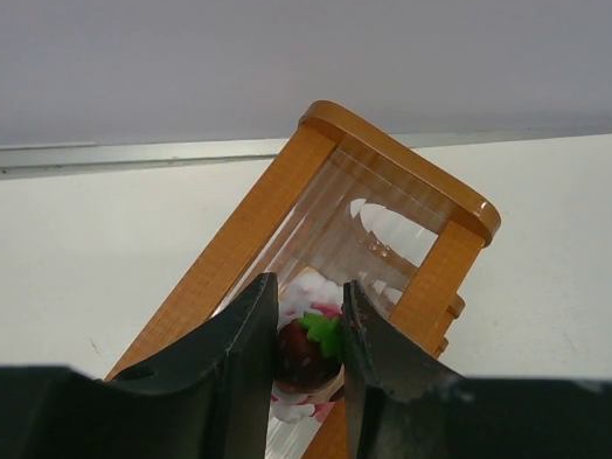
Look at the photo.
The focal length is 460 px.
distance camera to the strawberry-topped toy at x=304, y=353 - 13.3 centimeters
distance camera to the point at x=322, y=326 - 13.6 centimeters
distance camera to the point at x=32, y=122 - 49.8 centimeters
distance camera to the point at x=275, y=439 - 19.0 centimeters
distance camera to the point at x=87, y=72 - 42.8 centimeters
distance camera to the point at x=549, y=111 - 55.2 centimeters
point-to-point distance the point at x=571, y=154–the strawberry-topped toy at x=304, y=353 - 56.0 centimeters
depth at the point at x=90, y=23 - 36.9 centimeters
